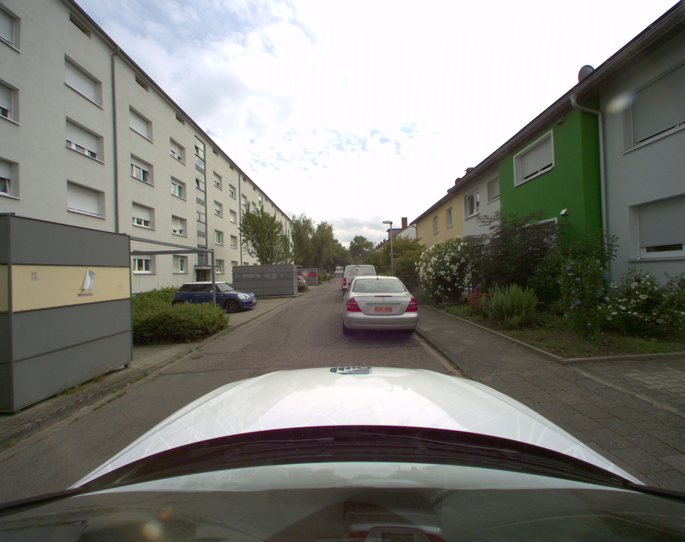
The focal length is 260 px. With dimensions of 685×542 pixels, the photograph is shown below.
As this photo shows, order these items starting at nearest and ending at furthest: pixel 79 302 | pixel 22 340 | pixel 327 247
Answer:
1. pixel 22 340
2. pixel 79 302
3. pixel 327 247

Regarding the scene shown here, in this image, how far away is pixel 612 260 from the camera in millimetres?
6672

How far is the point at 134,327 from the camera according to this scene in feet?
15.1

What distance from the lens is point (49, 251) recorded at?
130 inches

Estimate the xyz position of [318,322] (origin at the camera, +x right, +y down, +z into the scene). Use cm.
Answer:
(-91, 162, 795)

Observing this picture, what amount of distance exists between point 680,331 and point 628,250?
95.6 inches

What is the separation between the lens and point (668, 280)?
4598 millimetres

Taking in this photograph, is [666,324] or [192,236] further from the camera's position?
[192,236]

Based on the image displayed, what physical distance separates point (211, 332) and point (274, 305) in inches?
272

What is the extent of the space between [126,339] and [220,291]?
7638 mm

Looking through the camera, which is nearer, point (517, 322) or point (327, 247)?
point (517, 322)

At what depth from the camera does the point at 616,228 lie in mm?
6564

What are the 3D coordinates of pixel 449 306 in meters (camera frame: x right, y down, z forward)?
(3.42, 1.21, 8.60)

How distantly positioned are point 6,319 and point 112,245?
5.29 ft

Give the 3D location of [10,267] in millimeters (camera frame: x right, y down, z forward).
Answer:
(-3895, -17, 2966)

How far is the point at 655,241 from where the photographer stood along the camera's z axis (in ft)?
19.5

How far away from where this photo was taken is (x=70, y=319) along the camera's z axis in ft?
11.6

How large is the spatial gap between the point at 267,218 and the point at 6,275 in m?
20.1

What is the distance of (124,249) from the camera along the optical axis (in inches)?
174

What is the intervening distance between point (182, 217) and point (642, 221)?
2390cm

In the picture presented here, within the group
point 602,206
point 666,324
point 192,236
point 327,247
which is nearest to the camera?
point 666,324

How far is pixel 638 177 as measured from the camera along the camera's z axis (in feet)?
19.8

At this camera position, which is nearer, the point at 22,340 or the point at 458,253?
the point at 22,340
